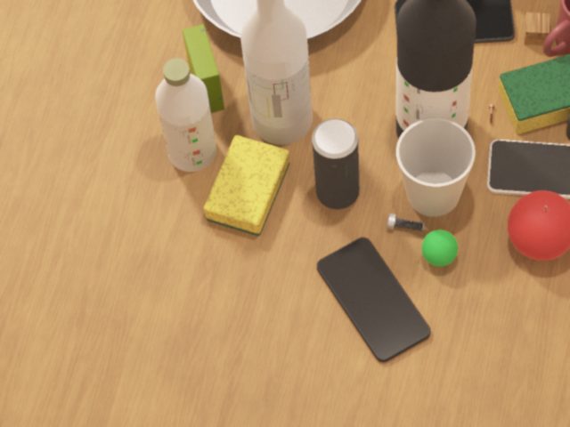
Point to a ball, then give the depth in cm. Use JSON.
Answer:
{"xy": [439, 247], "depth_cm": 201.7}

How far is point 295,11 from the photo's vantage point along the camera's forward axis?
2226 millimetres

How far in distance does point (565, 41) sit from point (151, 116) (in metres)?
0.523

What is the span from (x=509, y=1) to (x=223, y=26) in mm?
366

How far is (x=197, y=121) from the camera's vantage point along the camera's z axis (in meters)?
2.032

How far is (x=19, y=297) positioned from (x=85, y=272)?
84 mm

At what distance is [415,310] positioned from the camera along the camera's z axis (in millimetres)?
2018

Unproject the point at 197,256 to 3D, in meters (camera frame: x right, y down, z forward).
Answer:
(-0.105, 0.052, 2.074)

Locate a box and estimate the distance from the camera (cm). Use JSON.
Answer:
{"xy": [203, 64], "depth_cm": 210.1}

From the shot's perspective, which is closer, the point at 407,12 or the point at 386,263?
the point at 407,12

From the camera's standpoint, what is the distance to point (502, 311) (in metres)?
2.020

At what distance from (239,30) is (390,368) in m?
0.502

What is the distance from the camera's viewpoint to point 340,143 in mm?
1981

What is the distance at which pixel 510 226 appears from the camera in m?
2.015

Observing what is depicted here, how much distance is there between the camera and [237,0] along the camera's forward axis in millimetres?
2238

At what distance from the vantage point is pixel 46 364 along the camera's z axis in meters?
2.018

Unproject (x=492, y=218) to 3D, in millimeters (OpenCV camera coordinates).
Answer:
(249, 6, 2077)

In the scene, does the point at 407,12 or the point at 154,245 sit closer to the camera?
the point at 407,12

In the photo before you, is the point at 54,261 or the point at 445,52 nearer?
the point at 445,52
